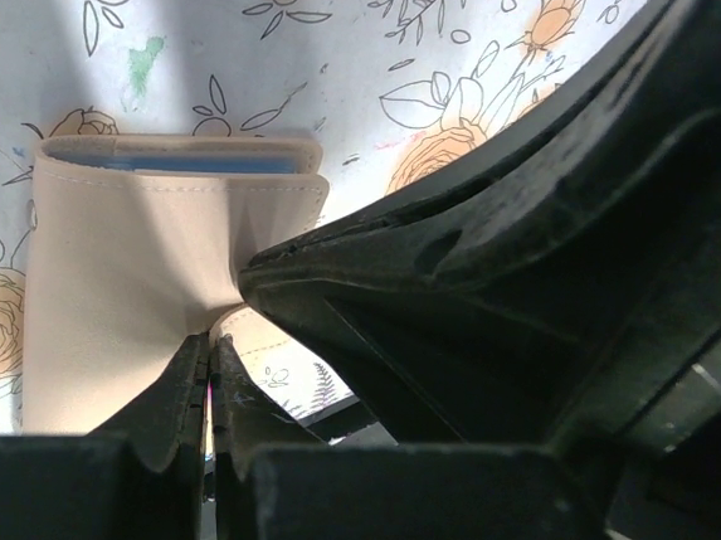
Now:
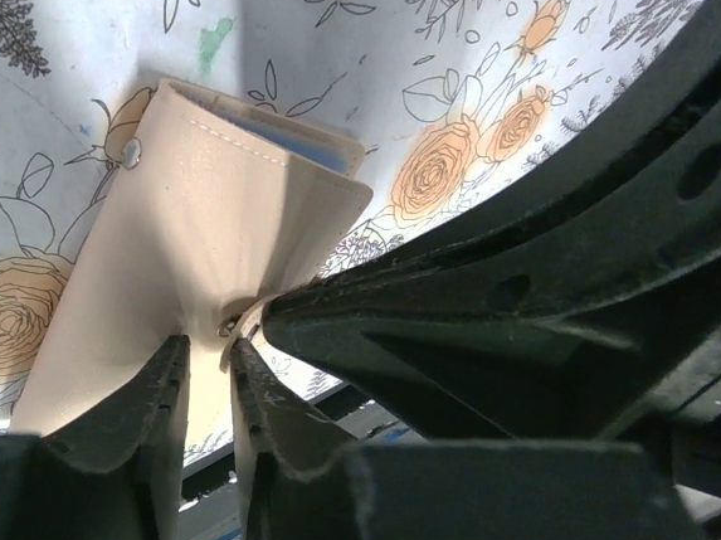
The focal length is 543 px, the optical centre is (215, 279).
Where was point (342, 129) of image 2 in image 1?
[309, 137]
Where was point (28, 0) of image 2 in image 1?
out of view
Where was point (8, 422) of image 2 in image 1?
out of view
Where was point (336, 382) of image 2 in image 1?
[347, 393]
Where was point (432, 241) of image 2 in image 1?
moved
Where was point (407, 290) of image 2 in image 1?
moved
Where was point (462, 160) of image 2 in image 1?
hidden
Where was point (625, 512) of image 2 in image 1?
on the gripper
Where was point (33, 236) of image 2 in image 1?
out of view
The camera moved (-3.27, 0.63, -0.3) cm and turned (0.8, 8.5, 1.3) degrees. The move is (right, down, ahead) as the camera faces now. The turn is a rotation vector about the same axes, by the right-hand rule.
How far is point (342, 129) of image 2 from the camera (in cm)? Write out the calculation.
In image 1: (309, 137)
Lens distortion: small
Corrected for the turn = (309, 137) rotated by (-0.8, -8.5, -1.3) degrees = (224, 146)
Disparity in x = 224 - 342 = -118 px
Pixels from centre = 224 - 215 = 9 px
Depth = (focal length * move right - pixels from centre * move ahead) / disparity = (543 * (-3.27) - 9 * (-0.3)) / (-118) = (-1775.61 - (-2.7)) / (-118) = -1772.91 / (-118) = 15.0 cm
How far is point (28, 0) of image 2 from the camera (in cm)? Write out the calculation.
In image 1: out of view, so can't triangulate
Estimated depth: about 9.2 cm
